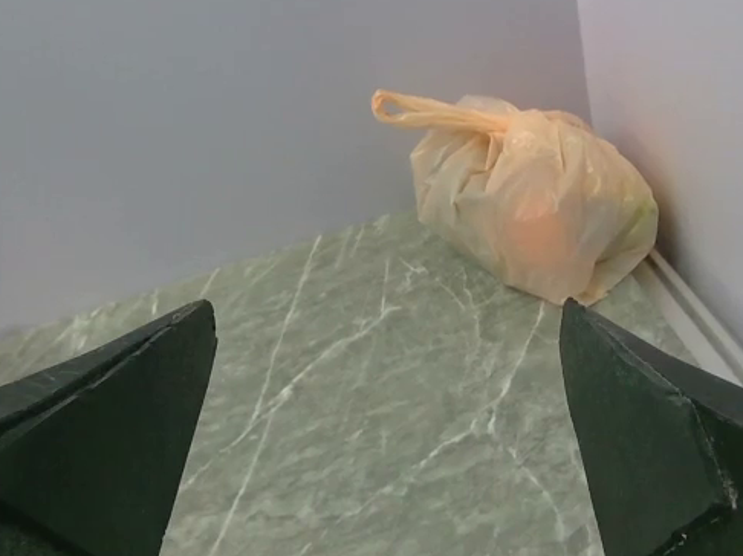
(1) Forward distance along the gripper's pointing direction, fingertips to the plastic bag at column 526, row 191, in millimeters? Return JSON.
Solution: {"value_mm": 320}
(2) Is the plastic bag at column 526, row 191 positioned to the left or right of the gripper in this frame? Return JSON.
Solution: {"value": "right"}
